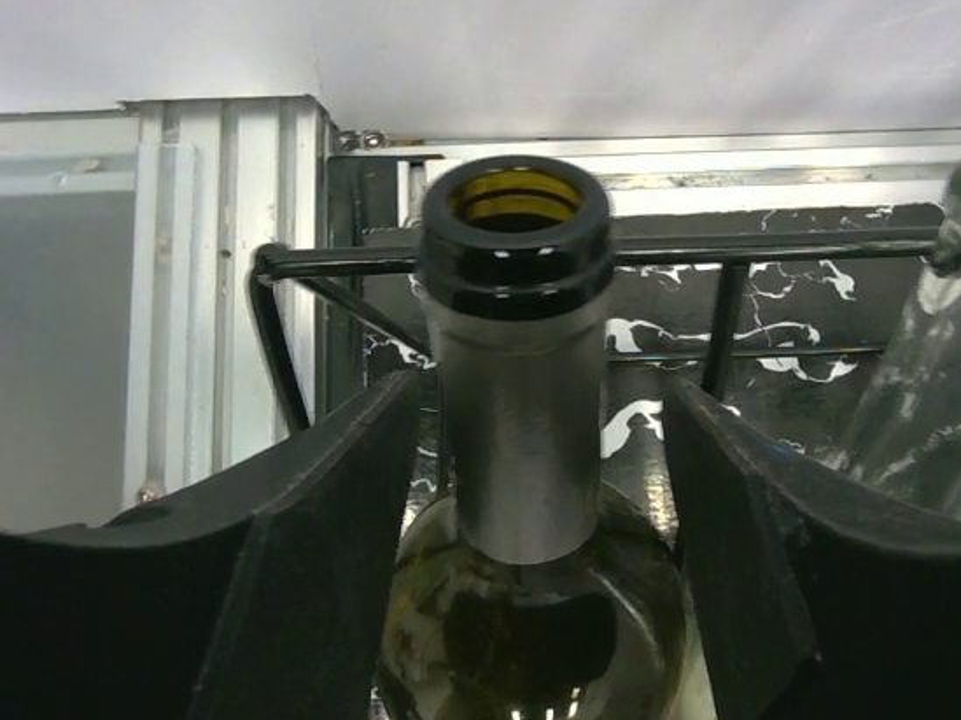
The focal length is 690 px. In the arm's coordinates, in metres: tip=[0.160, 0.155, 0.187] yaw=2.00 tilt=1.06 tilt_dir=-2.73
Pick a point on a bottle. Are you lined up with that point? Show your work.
Bottle: at (534, 612)
Spot straight below the gripper: (538, 394)
Offset right in the picture ≈ -0.001 m
Offset up in the picture ≈ -0.043 m
Picture right, in the arm's axes = (cos(yaw), sin(yaw)) = (cos(2.00), sin(2.00)) = (-0.416, 0.909)
Picture up, in the arm's axes = (-sin(yaw), cos(yaw)) = (-0.909, -0.416)
Move = offset right × picture right + offset up × picture up = -0.001 × (-0.416, 0.909) + (-0.043) × (-0.909, -0.416) = (0.040, 0.017) m
Target = tip + move = (0.160, 0.155) + (0.040, 0.017) = (0.200, 0.172) m
Length of the move = √(0.040² + 0.017²) = 0.043 m
Lined up (within 0.02 m)? 0.043 ≥ 0.02, so no
